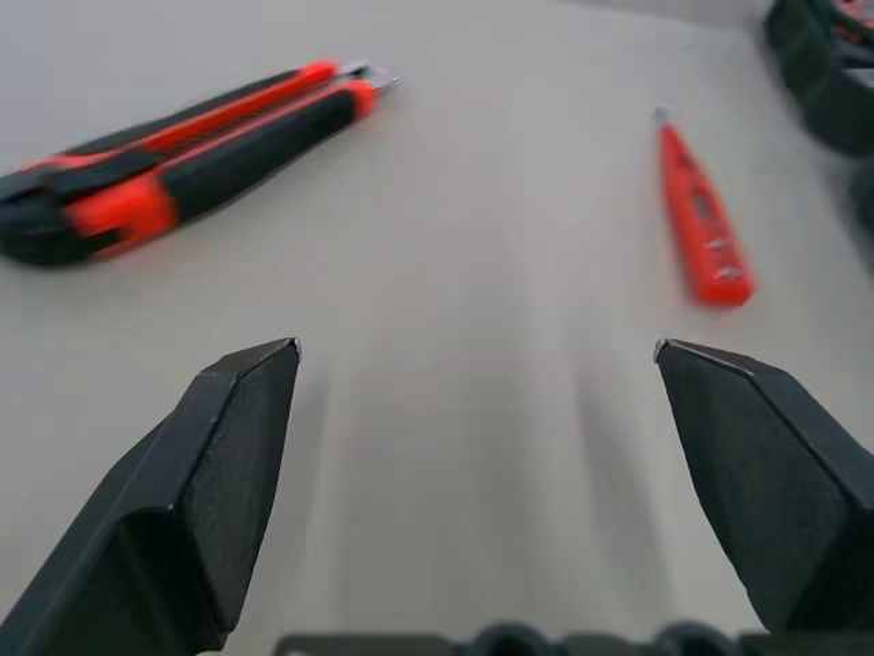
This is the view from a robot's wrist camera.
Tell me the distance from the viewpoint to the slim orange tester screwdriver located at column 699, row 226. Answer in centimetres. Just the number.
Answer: 17.7
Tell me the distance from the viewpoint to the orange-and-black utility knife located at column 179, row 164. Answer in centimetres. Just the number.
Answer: 15.8
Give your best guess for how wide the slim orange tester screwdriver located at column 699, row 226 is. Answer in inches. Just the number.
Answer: 0.7
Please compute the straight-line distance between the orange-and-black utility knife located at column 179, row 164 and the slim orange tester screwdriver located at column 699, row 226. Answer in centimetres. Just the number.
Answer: 16.4
